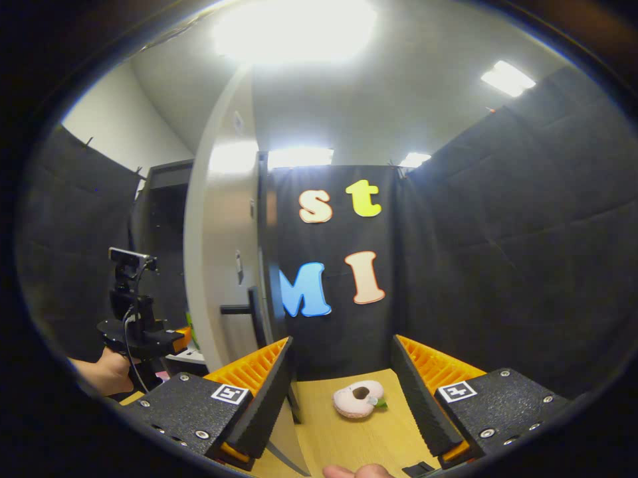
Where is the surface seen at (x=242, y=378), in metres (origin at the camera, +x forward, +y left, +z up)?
(0.084, 0.044, -0.083)

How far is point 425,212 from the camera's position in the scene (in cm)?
95.3

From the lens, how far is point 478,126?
605 mm

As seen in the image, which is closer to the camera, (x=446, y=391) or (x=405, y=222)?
(x=446, y=391)

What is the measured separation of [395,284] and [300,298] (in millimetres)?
475

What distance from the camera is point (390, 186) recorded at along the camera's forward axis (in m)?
1.24

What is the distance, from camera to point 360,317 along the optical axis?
920 mm

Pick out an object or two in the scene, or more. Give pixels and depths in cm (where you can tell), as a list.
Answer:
- door (218, 265): 18.2 cm
- wooden table (348, 439)

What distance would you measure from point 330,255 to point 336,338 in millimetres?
456

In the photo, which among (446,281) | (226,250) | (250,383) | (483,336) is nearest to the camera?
(250,383)

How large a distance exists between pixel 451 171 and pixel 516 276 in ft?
1.99

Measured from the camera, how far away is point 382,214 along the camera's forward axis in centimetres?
115.6

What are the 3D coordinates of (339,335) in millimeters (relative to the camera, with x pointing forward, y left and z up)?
(879, -83, -504)

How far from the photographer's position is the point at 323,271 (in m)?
1.01

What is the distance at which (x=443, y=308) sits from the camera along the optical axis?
0.75 metres

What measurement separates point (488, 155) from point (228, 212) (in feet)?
3.02

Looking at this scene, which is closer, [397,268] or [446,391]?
[446,391]

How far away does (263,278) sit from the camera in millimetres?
468
